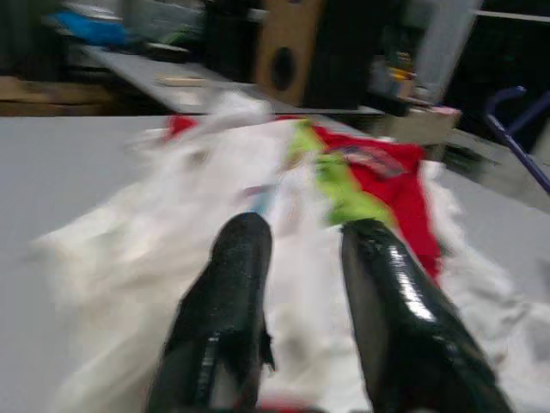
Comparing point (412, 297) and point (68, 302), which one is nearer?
point (412, 297)

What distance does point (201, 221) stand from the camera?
0.26m

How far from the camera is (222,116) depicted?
374 mm

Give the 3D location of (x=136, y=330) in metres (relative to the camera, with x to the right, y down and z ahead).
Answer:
(-0.080, 0.070, 0.198)

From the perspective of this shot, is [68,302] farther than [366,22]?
No

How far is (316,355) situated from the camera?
20.0 centimetres

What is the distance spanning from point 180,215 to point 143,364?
0.13 meters

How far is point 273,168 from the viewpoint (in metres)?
0.28

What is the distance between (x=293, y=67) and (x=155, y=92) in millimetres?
345

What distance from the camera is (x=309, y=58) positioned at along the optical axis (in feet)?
2.76

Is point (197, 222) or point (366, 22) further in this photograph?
point (366, 22)

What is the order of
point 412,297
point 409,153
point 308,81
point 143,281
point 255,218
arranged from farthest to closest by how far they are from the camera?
point 308,81 → point 409,153 → point 143,281 → point 255,218 → point 412,297

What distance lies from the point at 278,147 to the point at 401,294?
9.86 inches

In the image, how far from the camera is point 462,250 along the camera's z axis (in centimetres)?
37.9

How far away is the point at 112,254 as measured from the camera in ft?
0.89

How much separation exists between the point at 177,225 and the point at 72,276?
9.0 centimetres

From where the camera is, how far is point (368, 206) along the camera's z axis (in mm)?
273

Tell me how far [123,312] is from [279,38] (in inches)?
34.23

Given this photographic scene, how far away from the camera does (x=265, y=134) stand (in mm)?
324

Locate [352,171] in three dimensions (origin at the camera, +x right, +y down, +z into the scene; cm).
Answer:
(7.8, -3.7, 35.5)

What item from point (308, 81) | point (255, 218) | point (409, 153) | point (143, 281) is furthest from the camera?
point (308, 81)

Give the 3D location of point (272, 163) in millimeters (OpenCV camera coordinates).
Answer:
(-3, -37, 289)
